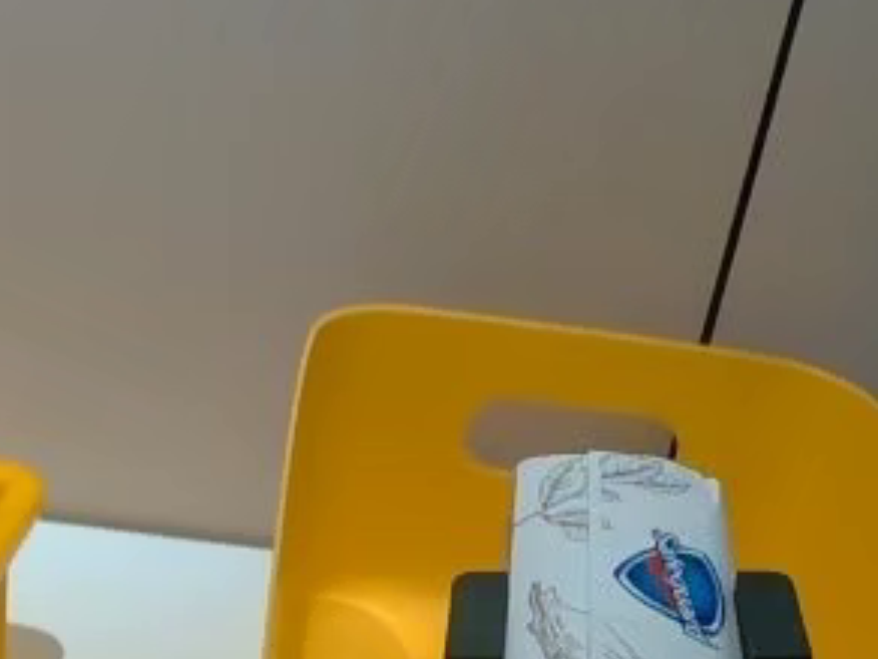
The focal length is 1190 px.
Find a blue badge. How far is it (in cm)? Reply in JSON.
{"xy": [672, 576], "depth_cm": 16.4}
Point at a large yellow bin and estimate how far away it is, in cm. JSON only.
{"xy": [843, 504], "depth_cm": 42.6}
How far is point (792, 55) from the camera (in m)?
0.404
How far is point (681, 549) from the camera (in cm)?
16.8
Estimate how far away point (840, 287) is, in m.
0.444
